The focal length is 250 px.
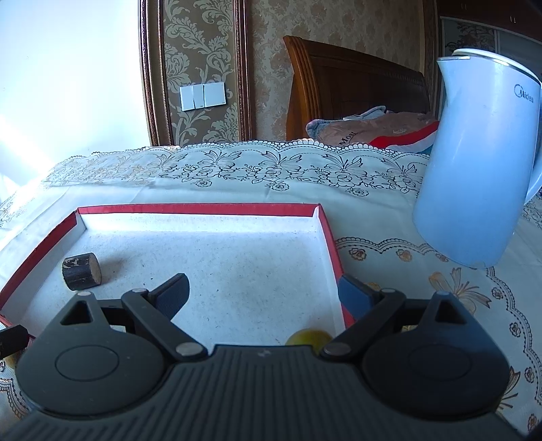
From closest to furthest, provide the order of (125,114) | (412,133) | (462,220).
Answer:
(462,220)
(125,114)
(412,133)

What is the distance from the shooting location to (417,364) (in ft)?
0.14

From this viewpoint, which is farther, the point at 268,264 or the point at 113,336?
the point at 268,264

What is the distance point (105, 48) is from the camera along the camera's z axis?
57.6 cm

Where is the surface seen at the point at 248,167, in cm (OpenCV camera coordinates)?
(-2.7, -8.4, 44.8)

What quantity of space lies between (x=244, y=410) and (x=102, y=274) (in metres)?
0.25

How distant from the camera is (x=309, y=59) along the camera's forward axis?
0.98 m

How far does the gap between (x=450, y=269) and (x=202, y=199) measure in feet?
1.07

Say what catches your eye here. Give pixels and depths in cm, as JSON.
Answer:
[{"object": "pale blue kettle", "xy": [474, 169], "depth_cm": 18.6}]

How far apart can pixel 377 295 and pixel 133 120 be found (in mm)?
891

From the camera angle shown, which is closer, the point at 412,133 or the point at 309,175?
the point at 309,175

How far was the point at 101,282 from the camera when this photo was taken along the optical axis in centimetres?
21.2

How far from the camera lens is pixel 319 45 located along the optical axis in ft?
3.36

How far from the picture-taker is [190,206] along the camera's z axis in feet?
0.89

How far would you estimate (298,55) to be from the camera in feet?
3.11

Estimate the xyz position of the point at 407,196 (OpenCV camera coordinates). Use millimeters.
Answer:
(224, -28, 345)

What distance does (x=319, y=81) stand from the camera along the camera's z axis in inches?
40.69

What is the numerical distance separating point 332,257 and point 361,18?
1.70 meters
